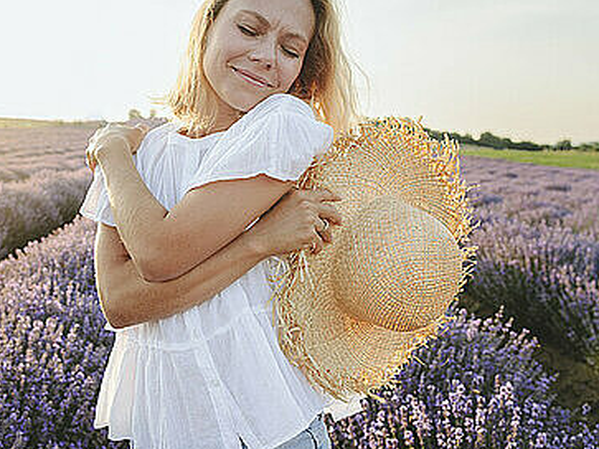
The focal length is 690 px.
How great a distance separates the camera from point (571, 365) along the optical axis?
4328 mm

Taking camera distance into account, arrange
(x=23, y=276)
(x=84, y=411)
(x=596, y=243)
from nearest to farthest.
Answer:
(x=84, y=411)
(x=23, y=276)
(x=596, y=243)

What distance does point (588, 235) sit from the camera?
6313mm

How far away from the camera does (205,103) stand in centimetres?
127

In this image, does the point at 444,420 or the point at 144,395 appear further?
the point at 444,420

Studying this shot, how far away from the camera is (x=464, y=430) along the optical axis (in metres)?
2.24

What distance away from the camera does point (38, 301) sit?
2.82 metres

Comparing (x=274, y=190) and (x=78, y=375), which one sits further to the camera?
(x=78, y=375)

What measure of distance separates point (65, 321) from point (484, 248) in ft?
11.7

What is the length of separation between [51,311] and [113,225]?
175cm

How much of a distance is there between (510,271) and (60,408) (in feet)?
12.0

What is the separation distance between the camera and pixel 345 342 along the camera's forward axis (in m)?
1.23

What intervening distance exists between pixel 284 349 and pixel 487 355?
6.75ft

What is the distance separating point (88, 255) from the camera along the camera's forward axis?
3.94 metres

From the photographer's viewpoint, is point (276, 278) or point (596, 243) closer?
point (276, 278)

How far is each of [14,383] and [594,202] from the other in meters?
8.11

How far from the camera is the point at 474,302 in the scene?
5228 millimetres

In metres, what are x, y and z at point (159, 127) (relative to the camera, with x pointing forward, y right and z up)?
(1.35, -0.28, 0.19)

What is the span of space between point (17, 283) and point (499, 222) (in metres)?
4.36

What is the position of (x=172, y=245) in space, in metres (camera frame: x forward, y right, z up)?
(1.04, -0.19, -0.03)

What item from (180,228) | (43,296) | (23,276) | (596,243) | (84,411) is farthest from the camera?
(596,243)

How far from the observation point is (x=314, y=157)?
3.83ft

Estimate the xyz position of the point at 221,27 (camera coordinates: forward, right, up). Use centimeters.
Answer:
(120, -14, 34)
